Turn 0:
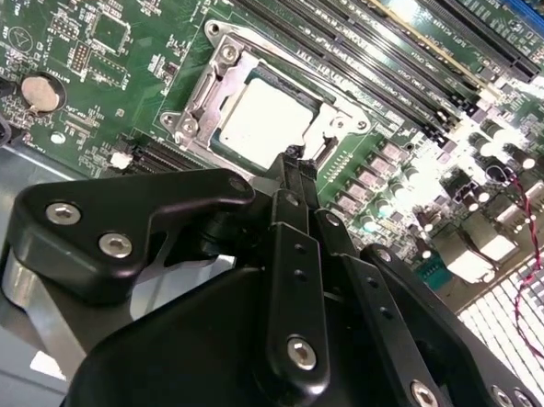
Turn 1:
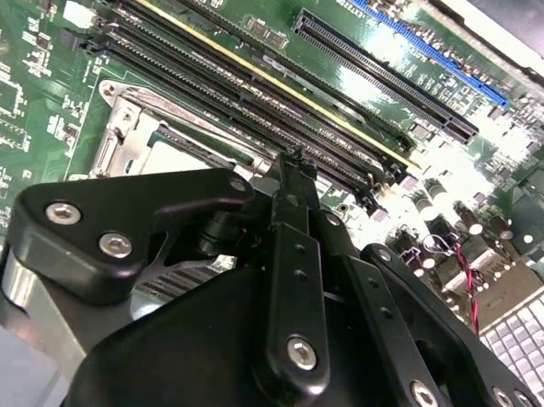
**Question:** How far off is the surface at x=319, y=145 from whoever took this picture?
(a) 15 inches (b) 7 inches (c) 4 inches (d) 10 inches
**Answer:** b

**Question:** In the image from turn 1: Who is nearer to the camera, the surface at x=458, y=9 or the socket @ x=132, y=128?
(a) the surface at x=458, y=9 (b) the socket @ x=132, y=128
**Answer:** a

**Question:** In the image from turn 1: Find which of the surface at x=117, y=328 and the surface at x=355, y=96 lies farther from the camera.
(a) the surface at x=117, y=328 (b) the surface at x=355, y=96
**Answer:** b

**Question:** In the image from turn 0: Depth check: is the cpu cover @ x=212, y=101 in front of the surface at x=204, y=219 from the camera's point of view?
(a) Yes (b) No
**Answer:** b

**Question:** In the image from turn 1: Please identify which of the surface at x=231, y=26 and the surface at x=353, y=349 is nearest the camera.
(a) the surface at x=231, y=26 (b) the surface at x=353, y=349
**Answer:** b

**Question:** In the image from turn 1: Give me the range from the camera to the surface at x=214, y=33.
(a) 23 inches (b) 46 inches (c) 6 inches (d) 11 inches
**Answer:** c

